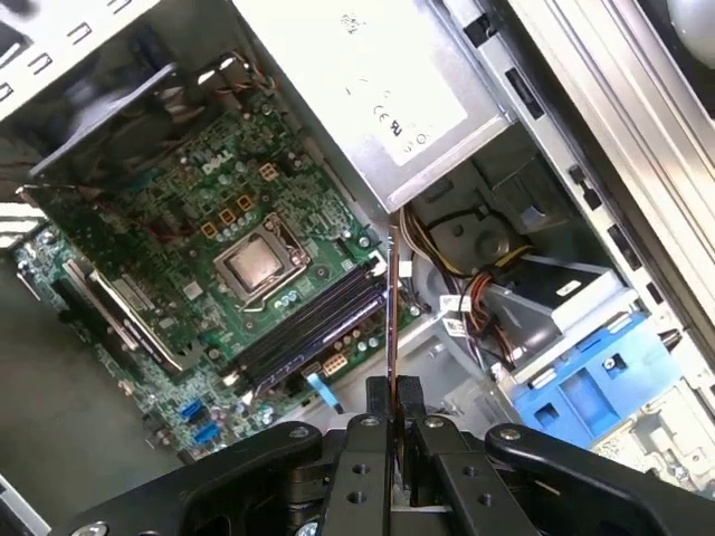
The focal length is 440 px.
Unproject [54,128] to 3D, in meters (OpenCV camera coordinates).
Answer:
(-0.149, -0.071, 0.215)

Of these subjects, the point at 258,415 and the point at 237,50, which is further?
the point at 258,415

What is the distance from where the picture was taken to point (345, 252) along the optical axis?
36.4cm

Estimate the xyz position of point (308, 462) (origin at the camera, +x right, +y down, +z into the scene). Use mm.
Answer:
(-12, 46, 108)

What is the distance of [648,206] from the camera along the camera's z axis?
21.0 cm

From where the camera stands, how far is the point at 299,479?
0.345ft

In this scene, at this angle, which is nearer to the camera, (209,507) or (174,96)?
(209,507)

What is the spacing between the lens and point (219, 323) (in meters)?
0.370

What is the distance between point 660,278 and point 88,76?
0.982 ft

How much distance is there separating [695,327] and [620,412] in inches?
2.27

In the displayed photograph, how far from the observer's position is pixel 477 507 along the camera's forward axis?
78 mm

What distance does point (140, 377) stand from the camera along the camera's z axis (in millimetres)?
371

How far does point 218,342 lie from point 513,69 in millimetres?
296

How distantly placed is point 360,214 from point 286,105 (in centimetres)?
10.7

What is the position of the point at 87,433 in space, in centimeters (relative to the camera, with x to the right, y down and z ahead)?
(-19.4, 11.6, 31.4)

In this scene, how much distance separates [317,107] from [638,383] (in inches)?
8.51

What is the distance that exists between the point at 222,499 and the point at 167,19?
225mm

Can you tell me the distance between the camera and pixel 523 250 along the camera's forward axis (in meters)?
0.345

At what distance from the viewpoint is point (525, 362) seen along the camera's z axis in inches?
9.23

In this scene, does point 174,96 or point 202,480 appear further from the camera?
point 174,96

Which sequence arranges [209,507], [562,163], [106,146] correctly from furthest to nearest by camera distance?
[106,146] > [562,163] > [209,507]

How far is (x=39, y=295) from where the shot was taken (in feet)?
1.181

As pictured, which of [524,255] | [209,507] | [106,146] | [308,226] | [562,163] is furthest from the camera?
[308,226]
